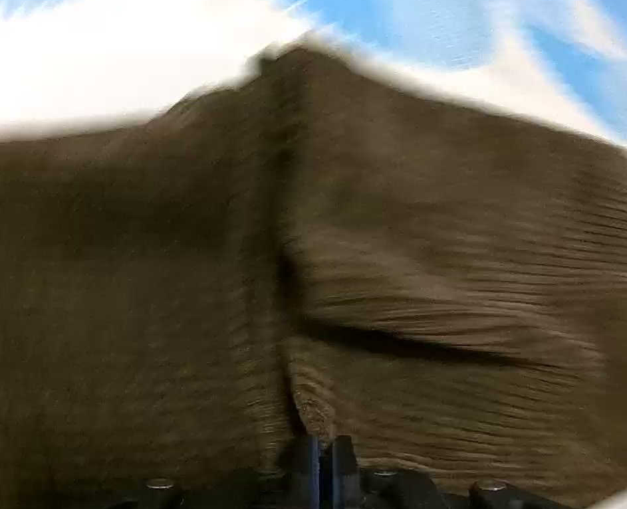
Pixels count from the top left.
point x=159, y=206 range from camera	16.6cm
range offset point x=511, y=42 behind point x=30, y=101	21.4cm
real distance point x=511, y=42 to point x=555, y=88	6.1cm
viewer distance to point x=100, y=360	14.4cm
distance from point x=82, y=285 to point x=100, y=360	2.6cm
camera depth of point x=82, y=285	15.2cm
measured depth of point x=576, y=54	49.1cm
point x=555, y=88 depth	42.4cm
